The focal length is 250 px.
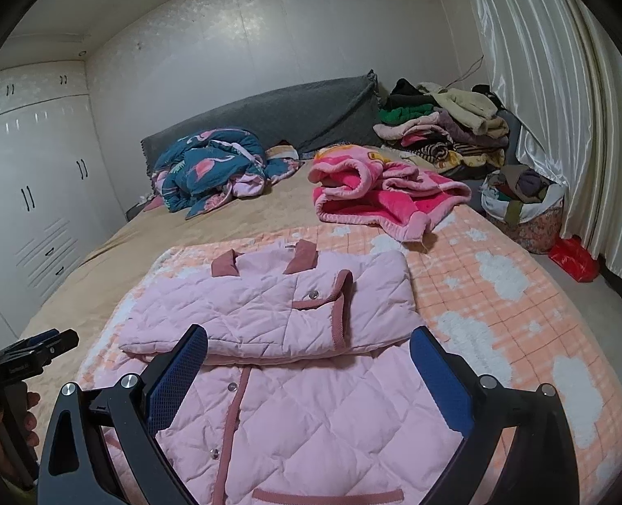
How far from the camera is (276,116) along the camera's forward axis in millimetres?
1814

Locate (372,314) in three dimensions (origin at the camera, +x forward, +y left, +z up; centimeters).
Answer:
(32.0, -8.2, -8.3)

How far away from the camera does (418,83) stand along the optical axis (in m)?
1.684

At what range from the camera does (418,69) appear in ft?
5.386

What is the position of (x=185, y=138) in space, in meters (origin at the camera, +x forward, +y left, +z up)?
(1.471, 0.873, 0.804)

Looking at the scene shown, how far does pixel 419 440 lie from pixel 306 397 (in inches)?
5.40

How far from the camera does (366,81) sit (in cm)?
167.0

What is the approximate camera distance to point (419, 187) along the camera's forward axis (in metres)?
0.688

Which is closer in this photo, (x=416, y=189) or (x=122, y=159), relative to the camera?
(x=416, y=189)

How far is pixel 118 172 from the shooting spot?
2142mm

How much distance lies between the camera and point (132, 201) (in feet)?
7.585

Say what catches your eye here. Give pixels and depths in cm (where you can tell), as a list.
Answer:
- bright pink fleece robe [376,195]: 70.1 cm
- curtain [555,113]

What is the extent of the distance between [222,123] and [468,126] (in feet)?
6.101

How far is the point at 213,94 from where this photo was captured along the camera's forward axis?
6.066 ft

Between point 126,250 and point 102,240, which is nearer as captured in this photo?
point 126,250

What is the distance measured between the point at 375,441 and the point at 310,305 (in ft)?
0.649

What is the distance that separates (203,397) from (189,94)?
2.506 m

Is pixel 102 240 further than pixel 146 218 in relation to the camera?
Yes
